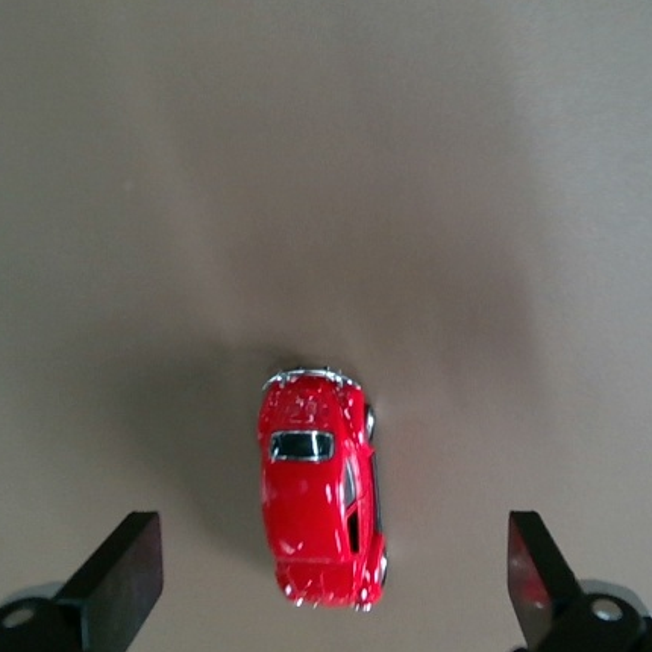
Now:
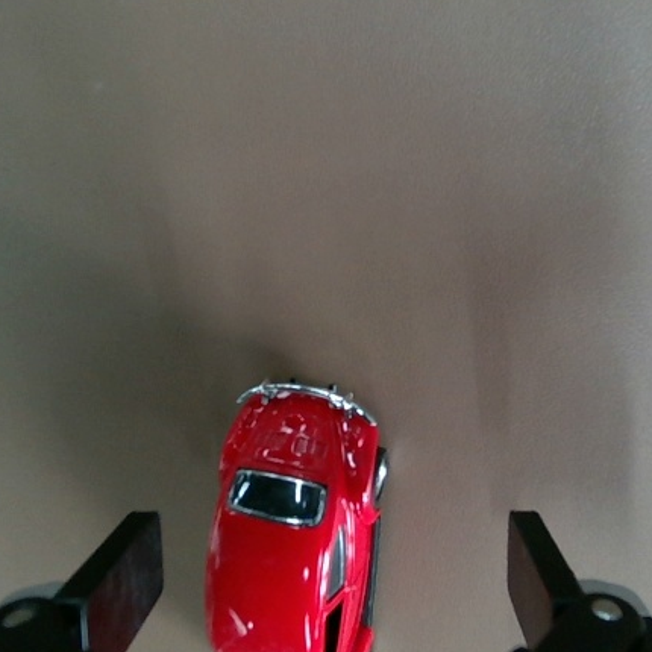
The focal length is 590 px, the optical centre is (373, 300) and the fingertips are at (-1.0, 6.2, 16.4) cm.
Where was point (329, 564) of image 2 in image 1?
[343, 486]
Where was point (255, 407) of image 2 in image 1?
[276, 390]
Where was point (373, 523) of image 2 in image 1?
[370, 456]
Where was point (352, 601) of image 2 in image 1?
[363, 510]
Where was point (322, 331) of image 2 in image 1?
[313, 327]
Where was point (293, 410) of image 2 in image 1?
[302, 387]
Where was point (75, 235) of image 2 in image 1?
[124, 287]
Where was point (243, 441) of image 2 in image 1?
[272, 414]
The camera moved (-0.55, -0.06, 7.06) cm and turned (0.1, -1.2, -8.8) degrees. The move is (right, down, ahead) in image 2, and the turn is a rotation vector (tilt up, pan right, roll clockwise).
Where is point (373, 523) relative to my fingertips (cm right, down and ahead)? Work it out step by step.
Same point in image 1: (370, 456)
Lens distortion: small
With the camera's turn undone = (370, 456) rotated by (-0.1, 1.2, 8.8) degrees = (358, 456)
Disparity in y = 456 - 523 = -67 px
Pixels from centre = 456 - 300 = 156 px
Depth = (focal length × move down - pixels from centre × move ahead) / disparity = (590 × (-0.06) - 156 × 7.06) / (-67) = (-35.4 - 1101.36) / (-67) = -1136.76 / (-67) = 17.0 cm
Right of the camera = (x - centre x) × depth / focal length = (373 - 373) × 17.0 / 590 = 0.0 cm
Down from the camera = (y - centre y) × depth / focal length = (523 - 300) × 17.0 / 590 = 6.4 cm
From the fingertips = (right, down, depth) - fingertips = (0.0, 6.4, 17.0) - (-1.0, 6.2, 16.4) = (1.0, 0.2, 0.6) cm
Would the fingertips close on that exact spot? maybe
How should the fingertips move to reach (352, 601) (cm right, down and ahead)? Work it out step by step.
Same point in image 1: (363, 510)
Lens distortion: small
With the camera's turn undone = (363, 510) rotated by (-0.1, 1.2, 8.8) degrees = (343, 508)
Disparity in y = 508 - 601 = -93 px
Pixels from centre = 508 - 300 = 208 px
Depth = (focal length × move down - pixels from centre × move ahead) / disparity = (590 × (-0.06) - 208 × 7.06) / (-93) = (-35.4 - 1468.48) / (-93) = -1503.88 / (-93) = 16.2 cm
Right of the camera = (x - centre x) × depth / focal length = (352 - 373) × 16.2 / 590 = -0.6 cm
Down from the camera = (y - centre y) × depth / focal length = (601 - 300) × 16.2 / 590 = 8.3 cm
From the fingertips = (right, down, depth) - fingertips = (-0.6, 8.3, 16.2) - (-1.0, 6.2, 16.4) = (0.4, 2.1, -0.2) cm
Would the fingertips close on that exact spot? no
